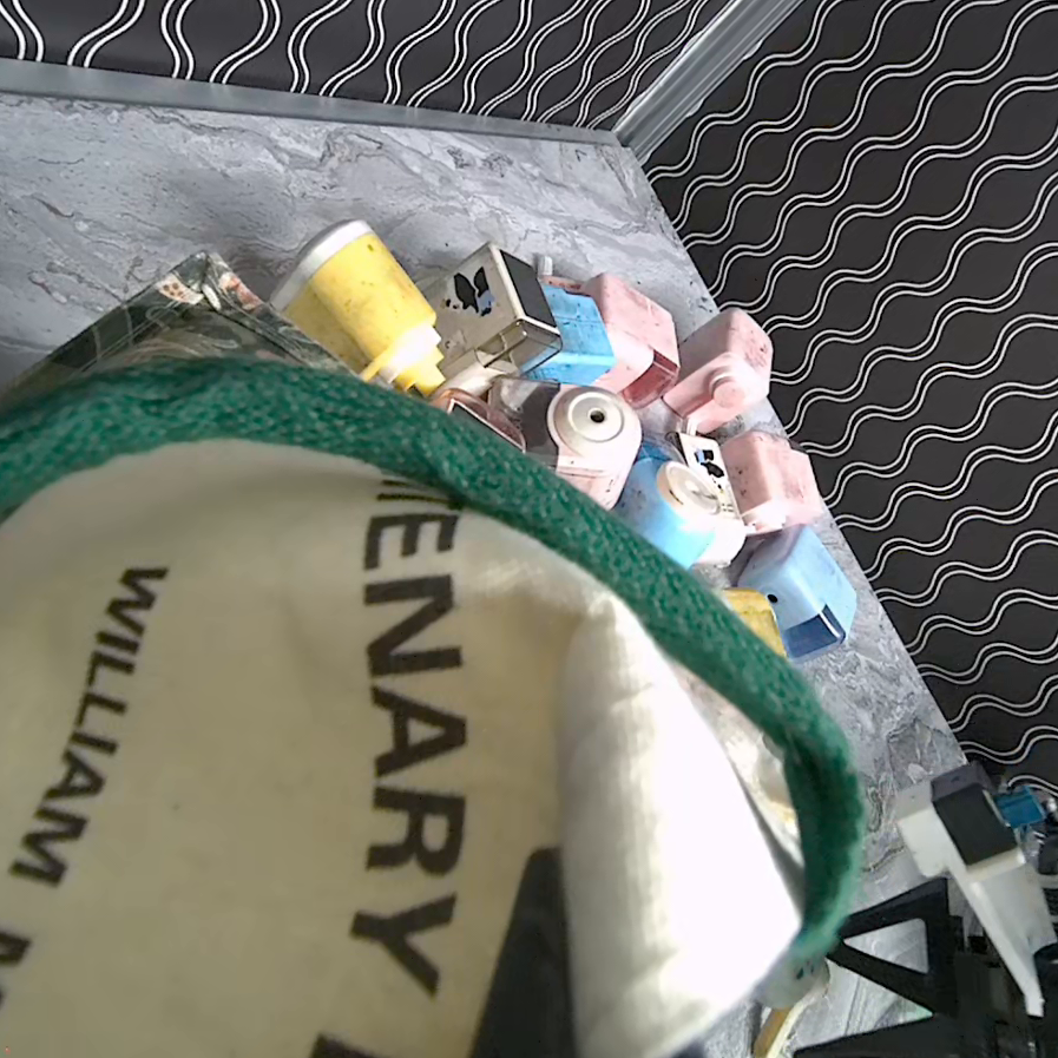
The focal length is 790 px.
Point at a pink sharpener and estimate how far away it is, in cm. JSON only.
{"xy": [775, 490], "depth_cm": 64.3}
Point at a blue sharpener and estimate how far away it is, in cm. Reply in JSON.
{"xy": [792, 569], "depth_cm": 60.0}
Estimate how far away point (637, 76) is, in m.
0.793
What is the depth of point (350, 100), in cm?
57.6
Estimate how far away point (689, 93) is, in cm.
83.6
